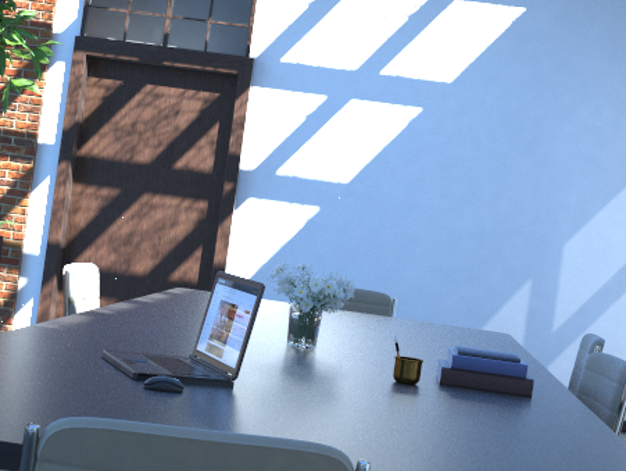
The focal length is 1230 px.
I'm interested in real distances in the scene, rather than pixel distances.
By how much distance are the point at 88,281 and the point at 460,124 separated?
422 cm

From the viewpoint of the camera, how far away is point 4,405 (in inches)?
101

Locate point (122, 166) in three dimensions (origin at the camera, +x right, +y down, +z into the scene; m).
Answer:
(-1.48, -0.54, 9.58)

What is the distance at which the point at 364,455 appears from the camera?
8.36 ft

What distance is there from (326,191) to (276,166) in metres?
0.43

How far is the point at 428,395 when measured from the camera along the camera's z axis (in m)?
3.63

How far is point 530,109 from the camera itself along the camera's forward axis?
9306 mm

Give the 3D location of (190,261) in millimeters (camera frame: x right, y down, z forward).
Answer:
(-947, 204, 9545)

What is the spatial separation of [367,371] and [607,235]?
18.6 feet

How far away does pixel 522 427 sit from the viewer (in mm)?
3241

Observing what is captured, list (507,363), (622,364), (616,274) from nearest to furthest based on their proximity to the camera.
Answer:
(507,363)
(622,364)
(616,274)

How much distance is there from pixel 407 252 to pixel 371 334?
3.97 meters

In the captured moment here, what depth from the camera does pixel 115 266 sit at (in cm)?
959

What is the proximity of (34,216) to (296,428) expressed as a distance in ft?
23.5

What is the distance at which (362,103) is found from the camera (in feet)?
30.8

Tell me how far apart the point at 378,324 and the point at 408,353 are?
4.07 feet

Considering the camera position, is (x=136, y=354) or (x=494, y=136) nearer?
(x=136, y=354)

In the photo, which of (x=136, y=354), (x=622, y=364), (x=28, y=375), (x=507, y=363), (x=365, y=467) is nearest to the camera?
(x=365, y=467)

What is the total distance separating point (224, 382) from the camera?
3.24 meters

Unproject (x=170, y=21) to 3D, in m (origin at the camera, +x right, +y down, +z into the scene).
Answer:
(-1.10, -1.65, 9.44)

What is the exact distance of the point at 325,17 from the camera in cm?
941

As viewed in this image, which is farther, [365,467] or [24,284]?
[24,284]

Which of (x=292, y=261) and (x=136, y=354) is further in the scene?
(x=292, y=261)
